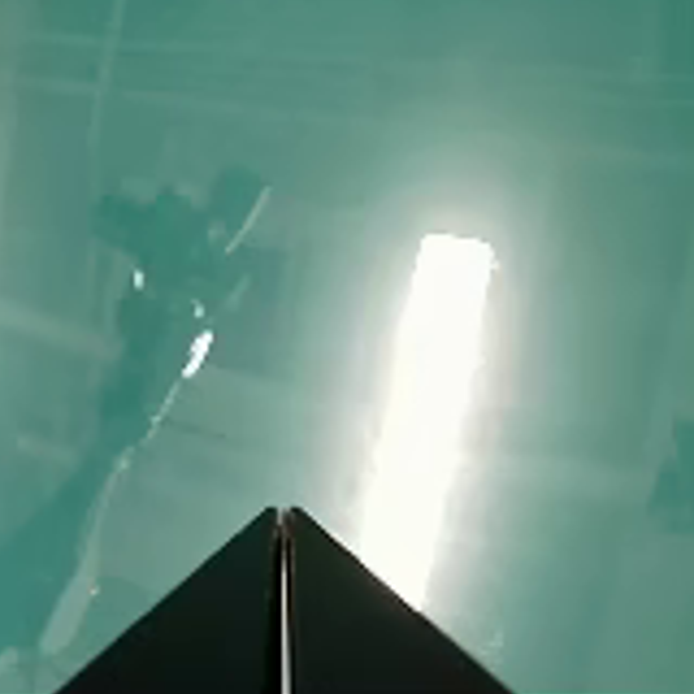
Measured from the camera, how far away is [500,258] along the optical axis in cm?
35.6

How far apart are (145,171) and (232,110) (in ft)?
0.150

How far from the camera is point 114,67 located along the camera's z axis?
1.360ft

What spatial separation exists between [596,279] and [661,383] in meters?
0.040

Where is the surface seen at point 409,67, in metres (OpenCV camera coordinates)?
(0.022, -0.100, 0.366)

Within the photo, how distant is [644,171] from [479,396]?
91mm

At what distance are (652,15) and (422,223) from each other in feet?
0.319

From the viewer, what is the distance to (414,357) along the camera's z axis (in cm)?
36.7

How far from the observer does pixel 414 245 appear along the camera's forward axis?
0.367 metres

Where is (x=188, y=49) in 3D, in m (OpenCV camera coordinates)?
(-0.064, -0.120, 0.401)

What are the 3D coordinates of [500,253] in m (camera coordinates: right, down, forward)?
(0.053, -0.032, 0.356)

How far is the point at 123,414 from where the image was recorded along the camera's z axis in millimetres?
412

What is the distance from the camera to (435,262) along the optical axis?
36.4cm

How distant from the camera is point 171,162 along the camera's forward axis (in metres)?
0.404

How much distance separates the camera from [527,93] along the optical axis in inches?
13.78

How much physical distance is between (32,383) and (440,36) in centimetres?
22.2

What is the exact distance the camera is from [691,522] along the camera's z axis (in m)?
0.333
